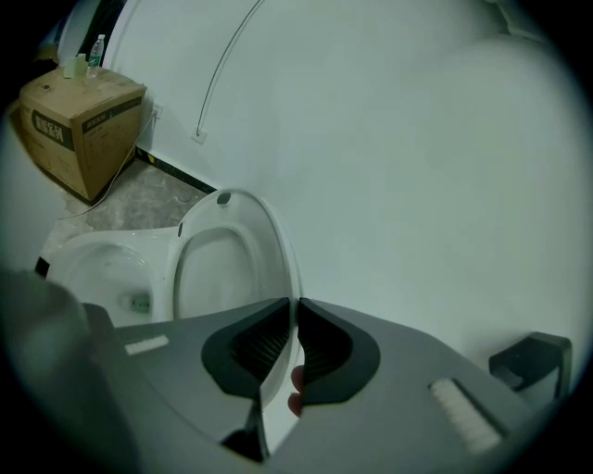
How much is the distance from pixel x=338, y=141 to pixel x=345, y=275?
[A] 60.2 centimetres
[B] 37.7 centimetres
A
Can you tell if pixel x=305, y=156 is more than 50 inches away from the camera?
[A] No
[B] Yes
A
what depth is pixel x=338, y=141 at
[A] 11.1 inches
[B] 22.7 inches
B
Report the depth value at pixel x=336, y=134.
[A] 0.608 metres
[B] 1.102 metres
A
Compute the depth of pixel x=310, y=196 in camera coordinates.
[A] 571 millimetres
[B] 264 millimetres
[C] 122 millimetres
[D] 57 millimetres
A
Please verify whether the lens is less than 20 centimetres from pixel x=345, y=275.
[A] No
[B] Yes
A
